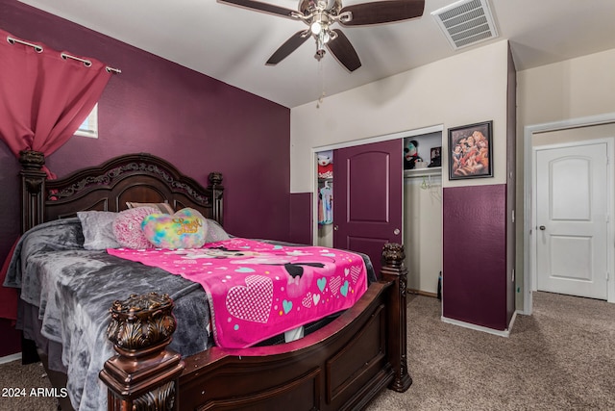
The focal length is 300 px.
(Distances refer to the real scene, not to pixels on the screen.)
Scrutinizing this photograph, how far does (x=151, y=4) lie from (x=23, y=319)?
2.37 metres

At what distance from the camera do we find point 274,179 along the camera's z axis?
415cm

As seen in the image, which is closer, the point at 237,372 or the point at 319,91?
the point at 237,372

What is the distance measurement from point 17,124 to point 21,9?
88cm

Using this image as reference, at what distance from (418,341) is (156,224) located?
226 centimetres

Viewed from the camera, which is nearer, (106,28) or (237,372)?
(237,372)

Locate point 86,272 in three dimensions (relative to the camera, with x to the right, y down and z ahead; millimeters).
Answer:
(-953, 291, 1281)

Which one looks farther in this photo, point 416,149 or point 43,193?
point 416,149

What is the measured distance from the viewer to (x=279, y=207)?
4.23 m

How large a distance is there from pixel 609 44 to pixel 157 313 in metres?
4.04

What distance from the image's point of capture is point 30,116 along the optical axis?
2.18 m

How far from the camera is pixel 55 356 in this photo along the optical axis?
1310 millimetres

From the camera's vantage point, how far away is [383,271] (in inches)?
71.2

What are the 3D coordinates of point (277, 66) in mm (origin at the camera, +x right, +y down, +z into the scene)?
(-322, -1474, 3158)

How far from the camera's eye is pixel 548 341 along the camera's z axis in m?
2.46

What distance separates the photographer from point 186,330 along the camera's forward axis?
0.94 m

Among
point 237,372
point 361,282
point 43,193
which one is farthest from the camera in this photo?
point 43,193

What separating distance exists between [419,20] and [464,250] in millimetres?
2064

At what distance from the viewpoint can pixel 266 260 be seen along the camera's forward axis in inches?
61.1

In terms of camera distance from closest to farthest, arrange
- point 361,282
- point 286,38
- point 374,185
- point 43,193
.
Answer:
1. point 361,282
2. point 43,193
3. point 286,38
4. point 374,185

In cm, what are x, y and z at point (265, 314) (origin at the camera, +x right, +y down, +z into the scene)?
(-16, 42, 115)

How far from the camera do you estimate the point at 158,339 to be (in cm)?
66

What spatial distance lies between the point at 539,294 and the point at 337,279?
3.83m
